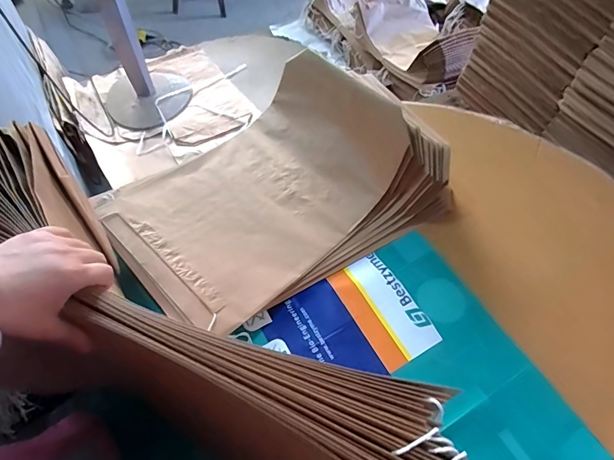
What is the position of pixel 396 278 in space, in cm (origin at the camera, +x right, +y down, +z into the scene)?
(17.5, 9.5, 79.6)

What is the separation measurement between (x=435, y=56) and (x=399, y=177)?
3.237ft

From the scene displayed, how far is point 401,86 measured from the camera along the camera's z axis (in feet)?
5.944

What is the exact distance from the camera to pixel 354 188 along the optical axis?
848 millimetres

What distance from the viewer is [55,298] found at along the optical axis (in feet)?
1.086

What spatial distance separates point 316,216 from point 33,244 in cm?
56.5

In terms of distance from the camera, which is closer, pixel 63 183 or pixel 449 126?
pixel 63 183

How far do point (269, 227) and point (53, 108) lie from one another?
1.199 metres

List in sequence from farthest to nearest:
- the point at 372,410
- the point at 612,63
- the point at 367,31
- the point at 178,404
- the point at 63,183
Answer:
1. the point at 367,31
2. the point at 612,63
3. the point at 178,404
4. the point at 63,183
5. the point at 372,410

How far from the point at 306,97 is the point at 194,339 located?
2.210 ft

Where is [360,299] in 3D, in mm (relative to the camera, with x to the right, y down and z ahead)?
(102, 133, 770)

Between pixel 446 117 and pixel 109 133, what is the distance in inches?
54.82

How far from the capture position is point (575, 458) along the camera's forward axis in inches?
26.37

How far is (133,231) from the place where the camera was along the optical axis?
0.749 meters

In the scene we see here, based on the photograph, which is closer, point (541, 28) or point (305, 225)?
point (305, 225)

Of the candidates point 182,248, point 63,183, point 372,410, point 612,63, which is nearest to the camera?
point 372,410

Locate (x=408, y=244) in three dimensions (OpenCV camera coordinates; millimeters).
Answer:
(213, 31, 855)

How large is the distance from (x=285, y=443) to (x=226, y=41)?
74.82 inches

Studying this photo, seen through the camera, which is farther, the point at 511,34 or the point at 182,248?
the point at 511,34

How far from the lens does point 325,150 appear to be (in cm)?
87.9

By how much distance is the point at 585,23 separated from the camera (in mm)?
1084

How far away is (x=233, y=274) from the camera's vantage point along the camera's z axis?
2.383 feet

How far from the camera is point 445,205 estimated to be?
899mm
